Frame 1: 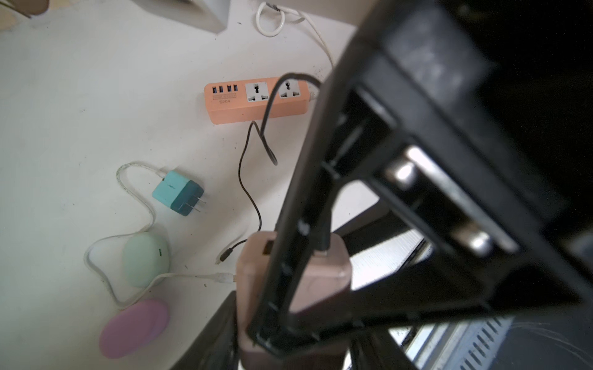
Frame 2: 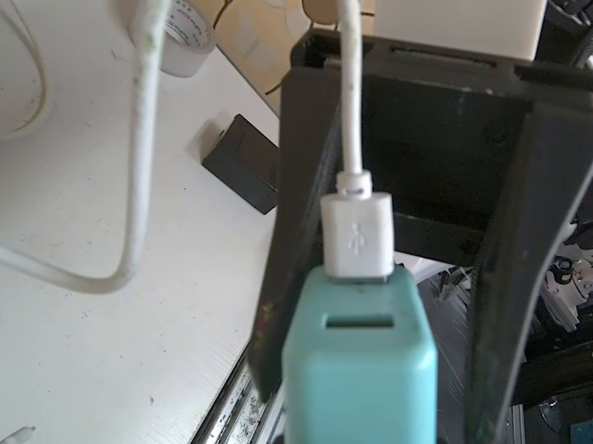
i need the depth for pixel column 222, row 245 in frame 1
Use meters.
Around 0.266 m.
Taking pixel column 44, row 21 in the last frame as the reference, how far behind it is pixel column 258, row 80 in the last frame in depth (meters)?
My estimate is 0.264 m.
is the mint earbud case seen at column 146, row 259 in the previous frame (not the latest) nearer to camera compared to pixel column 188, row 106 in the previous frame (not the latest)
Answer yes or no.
Yes.
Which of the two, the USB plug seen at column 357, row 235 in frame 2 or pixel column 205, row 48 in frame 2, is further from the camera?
Farther: pixel column 205, row 48 in frame 2
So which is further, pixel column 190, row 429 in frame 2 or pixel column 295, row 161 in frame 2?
Pixel column 190, row 429 in frame 2, I'd say.
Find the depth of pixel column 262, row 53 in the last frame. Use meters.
Somewhere near 0.710 m.
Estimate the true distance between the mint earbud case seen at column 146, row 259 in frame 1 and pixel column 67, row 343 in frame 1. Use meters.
The distance is about 0.111 m.
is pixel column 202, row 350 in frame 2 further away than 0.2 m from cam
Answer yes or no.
Yes.
